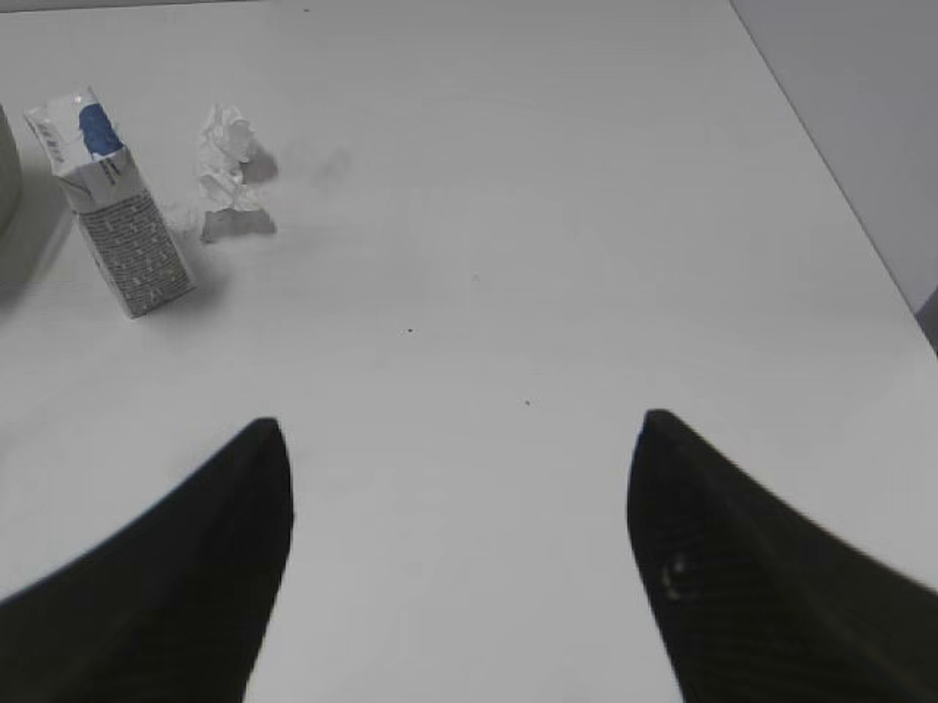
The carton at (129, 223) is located 12.3 inches from the end effector's fingertips.
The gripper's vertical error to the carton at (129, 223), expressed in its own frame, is 1.3 inches down.
